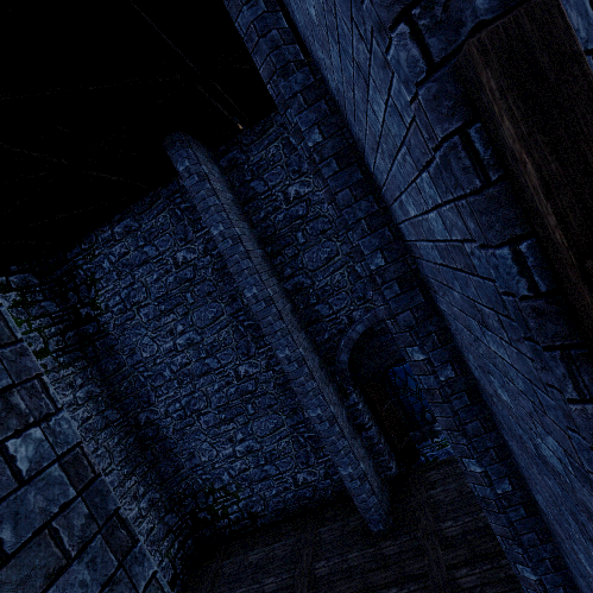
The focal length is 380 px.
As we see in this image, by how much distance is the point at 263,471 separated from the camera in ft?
35.3

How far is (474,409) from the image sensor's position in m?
4.30

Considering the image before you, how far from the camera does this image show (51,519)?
4.95 feet

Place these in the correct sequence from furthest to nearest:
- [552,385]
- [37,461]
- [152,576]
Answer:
[152,576], [37,461], [552,385]

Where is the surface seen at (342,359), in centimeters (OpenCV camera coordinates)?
(119, 164, 982)

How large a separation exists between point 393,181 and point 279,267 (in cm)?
711

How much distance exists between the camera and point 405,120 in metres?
1.72

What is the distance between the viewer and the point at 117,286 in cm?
1073

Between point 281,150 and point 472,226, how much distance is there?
879cm

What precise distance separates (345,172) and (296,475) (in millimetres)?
9109

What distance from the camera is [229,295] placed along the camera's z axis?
10.2 meters

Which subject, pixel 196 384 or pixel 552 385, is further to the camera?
pixel 196 384

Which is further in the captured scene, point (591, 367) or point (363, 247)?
point (363, 247)

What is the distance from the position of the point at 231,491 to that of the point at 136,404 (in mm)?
3809

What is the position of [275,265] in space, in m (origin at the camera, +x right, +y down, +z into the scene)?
(-0.56, -0.79, 9.86)

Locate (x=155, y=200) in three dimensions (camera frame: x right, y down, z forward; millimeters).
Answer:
(-3789, -2561, 10170)

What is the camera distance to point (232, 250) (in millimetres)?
8089

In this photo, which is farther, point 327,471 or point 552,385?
point 327,471

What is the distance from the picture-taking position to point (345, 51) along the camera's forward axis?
2262mm

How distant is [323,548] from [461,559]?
334 centimetres

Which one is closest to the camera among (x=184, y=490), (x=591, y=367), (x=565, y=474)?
(x=591, y=367)

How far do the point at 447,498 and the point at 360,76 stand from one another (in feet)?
30.3

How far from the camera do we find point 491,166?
1.15 meters
